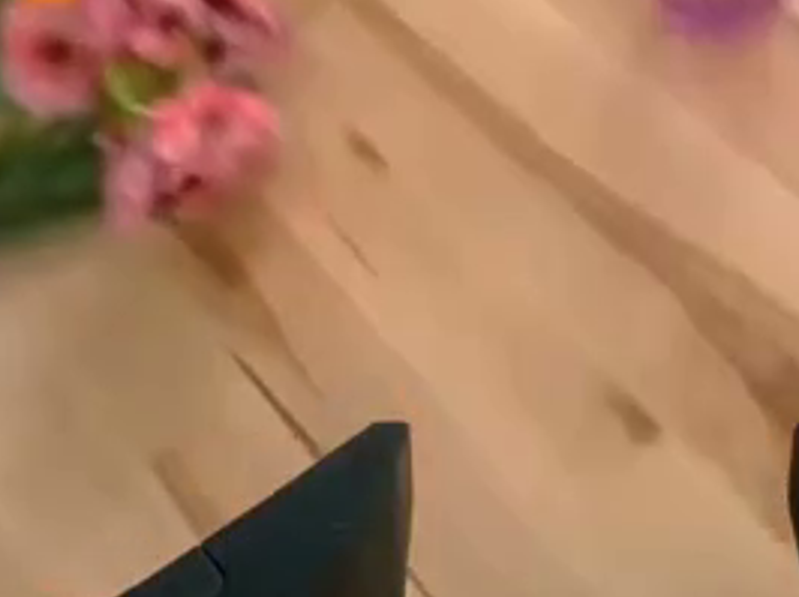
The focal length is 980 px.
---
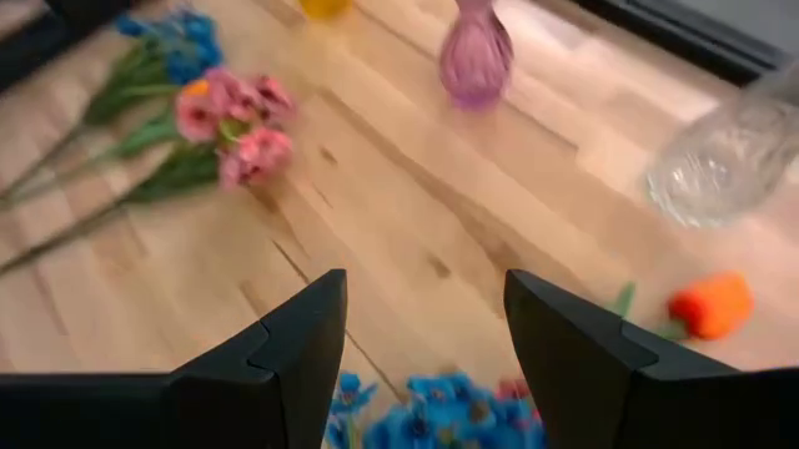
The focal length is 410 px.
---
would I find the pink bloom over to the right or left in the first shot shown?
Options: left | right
left
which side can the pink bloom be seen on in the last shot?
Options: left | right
left
